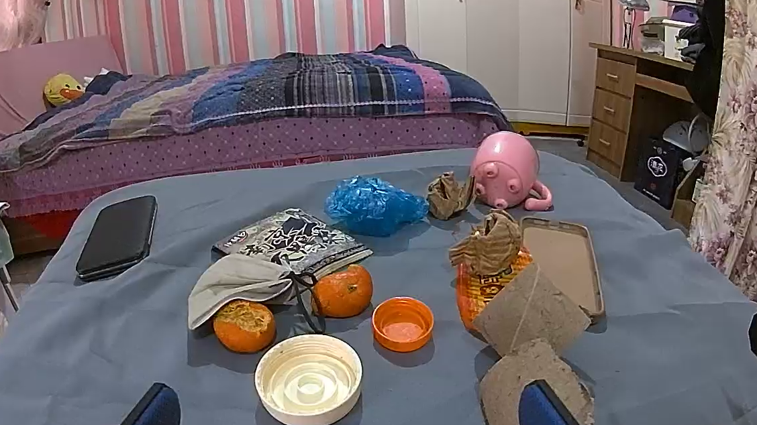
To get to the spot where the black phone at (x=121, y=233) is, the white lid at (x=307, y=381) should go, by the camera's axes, 224mm left, 106mm up and 167mm forward.
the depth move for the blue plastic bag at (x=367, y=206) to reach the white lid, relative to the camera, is closer
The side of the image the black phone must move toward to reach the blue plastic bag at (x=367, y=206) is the right.
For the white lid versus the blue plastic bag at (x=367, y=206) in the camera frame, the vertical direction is down.
